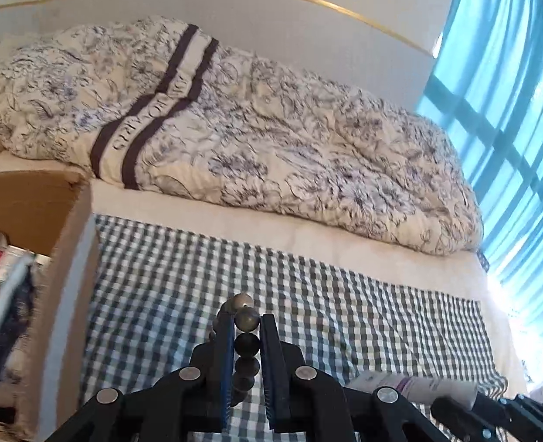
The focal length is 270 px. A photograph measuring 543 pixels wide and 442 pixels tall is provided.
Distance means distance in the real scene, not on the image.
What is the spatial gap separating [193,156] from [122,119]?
0.220 meters

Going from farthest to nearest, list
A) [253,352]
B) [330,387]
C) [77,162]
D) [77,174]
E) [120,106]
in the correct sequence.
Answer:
[120,106], [77,162], [77,174], [253,352], [330,387]

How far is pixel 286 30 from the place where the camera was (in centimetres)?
94.5

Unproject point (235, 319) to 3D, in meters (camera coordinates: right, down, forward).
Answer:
(-0.017, 0.046, 0.119)

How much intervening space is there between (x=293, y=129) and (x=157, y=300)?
0.572m

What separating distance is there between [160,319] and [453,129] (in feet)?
5.337

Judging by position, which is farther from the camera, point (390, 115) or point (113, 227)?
point (390, 115)

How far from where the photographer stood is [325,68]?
3.427ft

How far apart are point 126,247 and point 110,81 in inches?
22.00

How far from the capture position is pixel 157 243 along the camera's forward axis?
0.394 meters

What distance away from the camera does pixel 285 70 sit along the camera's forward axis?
0.805m

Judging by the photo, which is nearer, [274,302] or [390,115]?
[274,302]

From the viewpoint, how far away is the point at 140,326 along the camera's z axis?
0.277 m

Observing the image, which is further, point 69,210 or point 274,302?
point 274,302

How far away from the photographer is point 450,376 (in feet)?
1.061

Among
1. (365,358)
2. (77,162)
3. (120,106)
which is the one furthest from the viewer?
(120,106)

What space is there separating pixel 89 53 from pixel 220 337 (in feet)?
2.925

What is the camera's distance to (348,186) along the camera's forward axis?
1.796 ft

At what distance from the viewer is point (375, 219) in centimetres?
53.5

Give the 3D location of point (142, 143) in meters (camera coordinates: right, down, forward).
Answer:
(-0.264, -0.169, 0.501)

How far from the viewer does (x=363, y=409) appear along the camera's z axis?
61mm

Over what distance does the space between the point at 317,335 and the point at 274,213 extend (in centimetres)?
27.0

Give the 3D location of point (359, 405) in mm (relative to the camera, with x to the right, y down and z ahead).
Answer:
(28, 53, 63)
